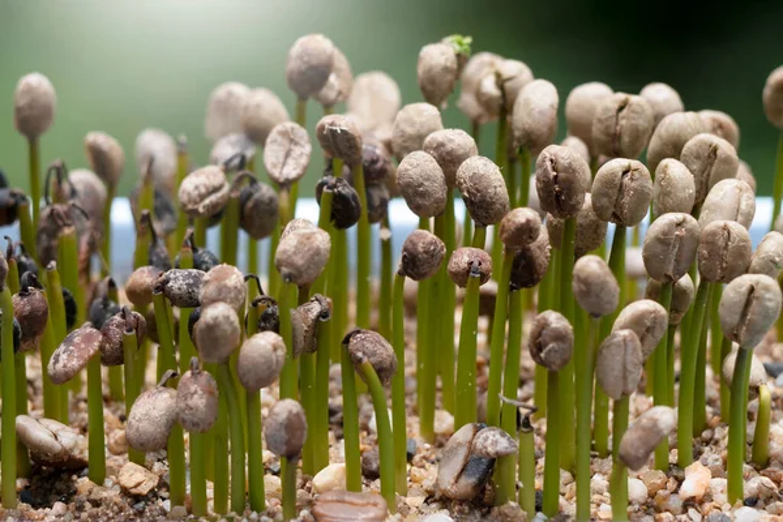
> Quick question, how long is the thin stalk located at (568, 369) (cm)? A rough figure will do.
4 cm, roughly.
